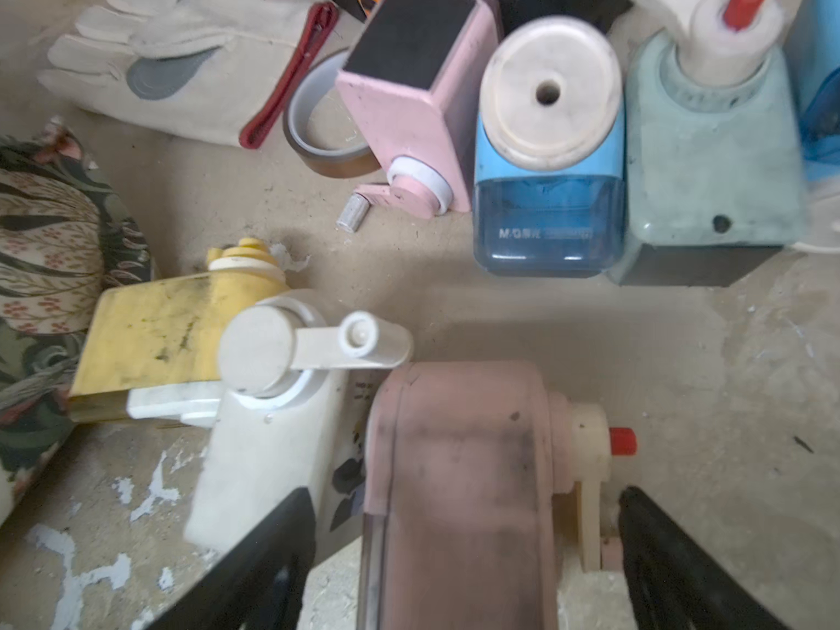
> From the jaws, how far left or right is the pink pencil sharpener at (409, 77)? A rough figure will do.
left by 2cm
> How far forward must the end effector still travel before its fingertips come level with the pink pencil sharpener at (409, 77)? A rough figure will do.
approx. 10cm
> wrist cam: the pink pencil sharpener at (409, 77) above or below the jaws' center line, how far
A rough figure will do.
up by 10cm
